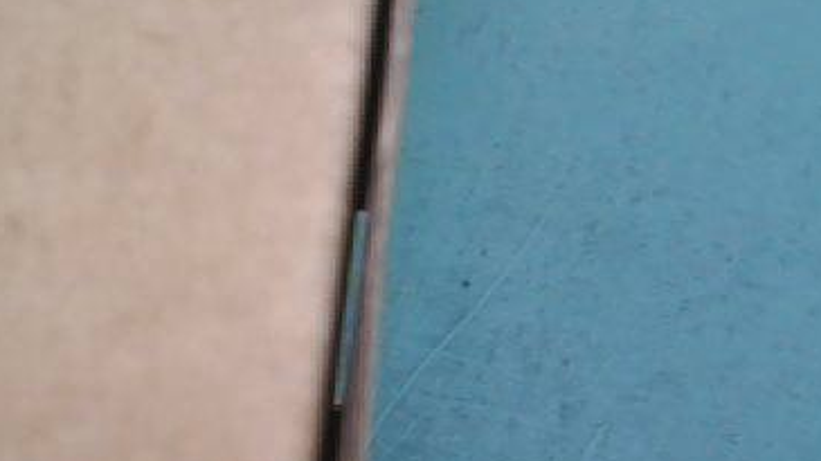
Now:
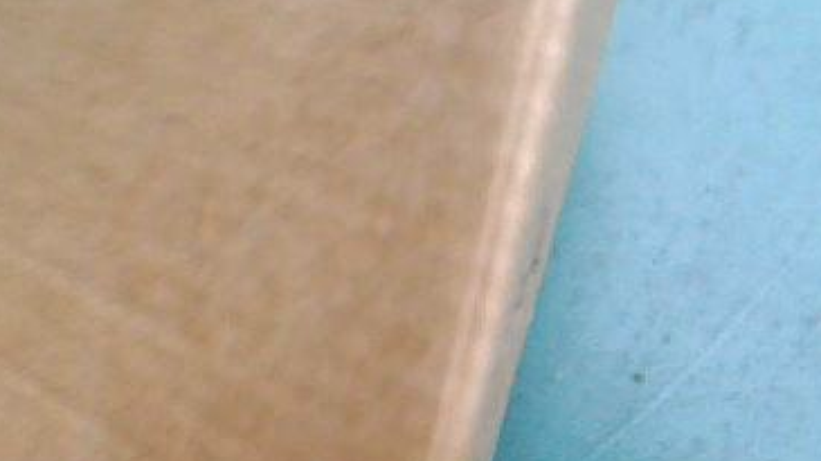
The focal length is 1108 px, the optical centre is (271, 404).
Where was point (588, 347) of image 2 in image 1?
[423, 265]
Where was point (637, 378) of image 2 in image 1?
[466, 284]
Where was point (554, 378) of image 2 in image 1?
[400, 293]
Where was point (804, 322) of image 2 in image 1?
[584, 227]
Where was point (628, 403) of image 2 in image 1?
[462, 304]
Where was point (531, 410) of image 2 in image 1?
[385, 319]
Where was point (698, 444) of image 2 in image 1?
[522, 327]
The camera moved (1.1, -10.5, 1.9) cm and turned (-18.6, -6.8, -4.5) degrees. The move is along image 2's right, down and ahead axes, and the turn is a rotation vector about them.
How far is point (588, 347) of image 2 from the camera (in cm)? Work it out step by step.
Match in image 1: (423, 265)
Lens distortion: small
With the camera's turn undone = (423, 265) rotated by (18.6, 6.8, 4.5) degrees = (611, -119)
Disparity in y = -119 - 347 = -466 px
Pixels from centre = -119 - 404 = -523 px
Depth = (focal length × move down - pixels from centre × move ahead) / disparity = (1108 × (-10.5) - (-523) × 1.9) / (-466) = (-11634 - (-993.7)) / (-466) = -10640.3 / (-466) = 22.8 cm
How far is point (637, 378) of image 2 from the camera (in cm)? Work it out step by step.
Match in image 1: (466, 284)
Lens distortion: small
With the camera's turn undone = (466, 284) rotated by (18.6, 6.8, 4.5) degrees = (657, -94)
Disparity in y = -94 - 378 = -472 px
Pixels from centre = -94 - 404 = -498 px
Depth = (focal length × move down - pixels from centre × move ahead) / disparity = (1108 × (-10.5) - (-498) × 1.9) / (-472) = (-11634 - (-946.2)) / (-472) = -10687.8 / (-472) = 22.6 cm
